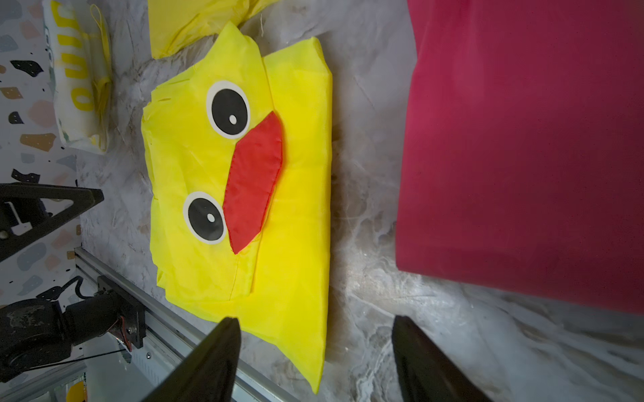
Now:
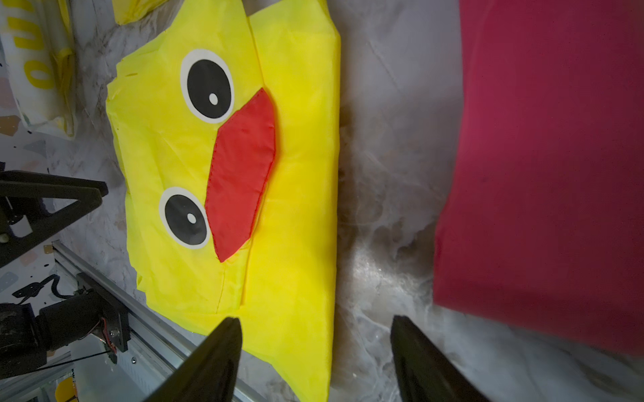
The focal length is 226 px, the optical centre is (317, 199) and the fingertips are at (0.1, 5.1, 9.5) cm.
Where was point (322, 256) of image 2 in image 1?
[318, 246]
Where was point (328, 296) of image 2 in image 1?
[323, 280]
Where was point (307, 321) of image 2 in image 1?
[306, 303]
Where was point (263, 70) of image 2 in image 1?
[273, 97]
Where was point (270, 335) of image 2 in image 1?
[275, 318]
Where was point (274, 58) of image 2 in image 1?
[282, 89]
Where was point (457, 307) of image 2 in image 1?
[413, 271]
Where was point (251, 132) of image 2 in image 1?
[263, 145]
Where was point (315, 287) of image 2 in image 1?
[313, 273]
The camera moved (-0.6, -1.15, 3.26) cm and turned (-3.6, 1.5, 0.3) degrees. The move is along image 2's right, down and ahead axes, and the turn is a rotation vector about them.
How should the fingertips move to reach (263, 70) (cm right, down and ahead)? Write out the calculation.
Match in image 1: (273, 97)
Lens distortion: small
With the camera's turn undone = (273, 97) rotated by (3.6, -1.5, -0.3) degrees = (265, 79)
Disparity in y = 79 - 70 = 9 px, too small to triangulate
Estimated depth ~ 13.9 cm
Right of the camera ~ -3.3 cm
Down from the camera ~ -7.5 cm
Offset = (right, down, depth) - fingertips = (-3.3, -7.5, 13.9) - (0.1, 5.1, 9.5) = (-3.4, -12.6, 4.4) cm
Would the fingertips close on that exact spot? no
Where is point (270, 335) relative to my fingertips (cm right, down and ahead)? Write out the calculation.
Match in image 1: (275, 318)
Lens distortion: small
With the camera's turn undone = (275, 318) rotated by (3.6, -1.5, -0.3) degrees = (271, 301)
Disparity in y = 301 - 335 = -34 px
Pixels from centre = 301 - 199 = 102 px
Depth = (focal length * move down - pixels from centre * move ahead) / disparity = (226 * (-1.15) - 102 * 3.26) / (-34) = (-259.9 - 332.52) / (-34) = -592.42 / (-34) = 17.4 cm
Right of the camera ~ -3.6 cm
Down from the camera ~ 9.8 cm
Offset = (right, down, depth) - fingertips = (-3.6, 9.8, 17.4) - (0.1, 5.1, 9.5) = (-3.7, 4.7, 7.9) cm
Would the fingertips close on that exact spot? no
